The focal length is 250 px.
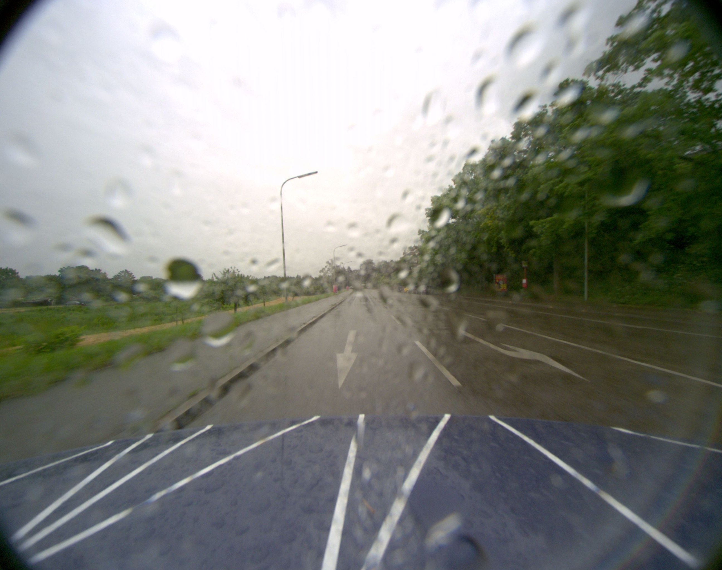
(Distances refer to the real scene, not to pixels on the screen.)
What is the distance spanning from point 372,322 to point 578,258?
56.7 ft

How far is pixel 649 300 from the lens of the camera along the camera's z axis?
13.2 m

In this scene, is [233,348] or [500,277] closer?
[233,348]

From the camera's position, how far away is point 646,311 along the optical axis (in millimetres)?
12274

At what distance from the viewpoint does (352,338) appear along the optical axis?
25.9 feet

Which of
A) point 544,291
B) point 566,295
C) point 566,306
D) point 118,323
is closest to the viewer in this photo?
point 566,306

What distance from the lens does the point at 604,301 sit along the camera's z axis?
15.1m

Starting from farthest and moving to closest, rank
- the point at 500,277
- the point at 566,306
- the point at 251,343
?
the point at 500,277 > the point at 566,306 > the point at 251,343

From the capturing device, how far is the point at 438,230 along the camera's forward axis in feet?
96.1

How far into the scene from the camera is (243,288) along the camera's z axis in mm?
33191

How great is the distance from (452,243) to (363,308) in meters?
14.7

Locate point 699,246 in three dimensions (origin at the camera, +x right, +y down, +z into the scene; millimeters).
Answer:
(19364, -2399, 14571)

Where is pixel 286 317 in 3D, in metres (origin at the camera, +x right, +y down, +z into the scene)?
(-3.71, 1.45, 12.43)

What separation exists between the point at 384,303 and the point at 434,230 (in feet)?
43.1

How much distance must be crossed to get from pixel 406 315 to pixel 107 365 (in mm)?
10978

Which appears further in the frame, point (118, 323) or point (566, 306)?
point (118, 323)

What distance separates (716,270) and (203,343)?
2334cm

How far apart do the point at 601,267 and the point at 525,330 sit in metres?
14.9

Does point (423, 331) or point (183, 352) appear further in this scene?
point (423, 331)

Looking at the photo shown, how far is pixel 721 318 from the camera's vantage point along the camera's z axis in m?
9.54

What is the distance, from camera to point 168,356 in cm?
558

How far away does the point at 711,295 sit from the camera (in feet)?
36.6

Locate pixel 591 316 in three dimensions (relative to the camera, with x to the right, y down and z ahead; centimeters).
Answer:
(1019, 129, 1130)
